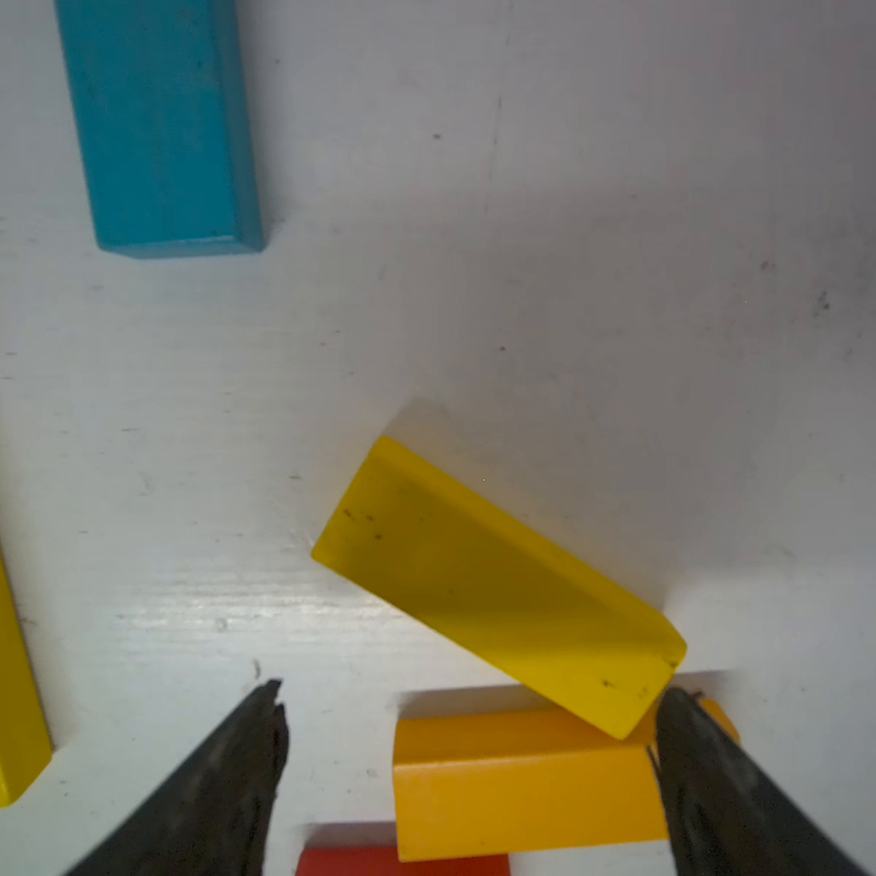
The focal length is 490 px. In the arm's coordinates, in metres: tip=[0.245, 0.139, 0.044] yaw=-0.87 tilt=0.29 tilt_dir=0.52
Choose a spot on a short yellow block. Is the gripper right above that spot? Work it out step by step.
Short yellow block: pixel (501, 589)
Going straight down, the gripper lands at: (450, 650)
Offset right in the picture ≈ 0.012 m
Offset up in the picture ≈ 0.015 m
Picture right, in the arm's axes = (cos(yaw), sin(yaw)) = (cos(-0.87), sin(-0.87)) = (0.645, -0.764)
Picture up, in the arm's axes = (-sin(yaw), cos(yaw)) = (0.764, 0.645)
Move = offset right · picture right + offset up · picture up = 0.012 · (0.645, -0.764) + 0.015 · (0.764, 0.645) = (0.019, 0.001) m
Target = tip + move = (0.245, 0.139) + (0.019, 0.001) = (0.264, 0.140) m
Distance to move = √(0.019² + 0.001²) = 0.019 m
Lined up (within 0.02 m)? 0.019 < 0.02, so yes
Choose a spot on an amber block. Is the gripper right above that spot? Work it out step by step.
Amber block: pixel (519, 782)
Going straight down, the gripper lands at: (450, 650)
Offset right in the picture ≈ 0.018 m
Offset up in the picture ≈ -0.036 m
Picture right, in the arm's axes = (cos(yaw), sin(yaw)) = (cos(-0.87), sin(-0.87)) = (0.645, -0.764)
Picture up, in the arm's axes = (-sin(yaw), cos(yaw)) = (0.764, 0.645)
Move = offset right · picture right + offset up · picture up = 0.018 · (0.645, -0.764) + (-0.036) · (0.764, 0.645) = (-0.016, -0.037) m
Target = tip + move = (0.245, 0.139) + (-0.016, -0.037) = (0.229, 0.102) m
Distance to move = √((-0.016)² + (-0.037)²) = 0.040 m
Lined up (within 0.02 m)? 0.040 ≥ 0.02, so no
